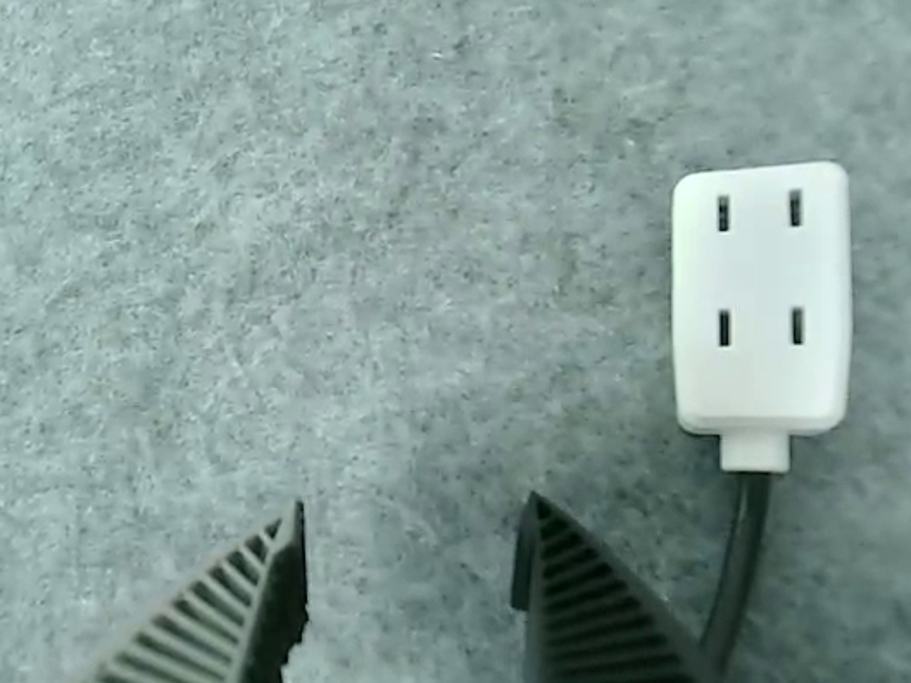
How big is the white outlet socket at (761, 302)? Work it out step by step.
Real size ≈ 5.6 cm
Edges: (761, 168), (761, 471)
Apparent size = 471 - 168 = 303 px
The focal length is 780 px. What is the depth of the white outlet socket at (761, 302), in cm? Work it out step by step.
Depth = focal length * real size / apparent size = 780 * 5.6 / 303 = 14.4 cm
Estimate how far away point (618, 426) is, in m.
0.16
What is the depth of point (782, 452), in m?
0.14
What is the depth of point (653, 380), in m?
0.16
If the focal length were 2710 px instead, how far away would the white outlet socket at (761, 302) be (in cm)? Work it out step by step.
Depth = focal length * real size / apparent size = 2710 * 5.6 / 303 = 50.1 cm
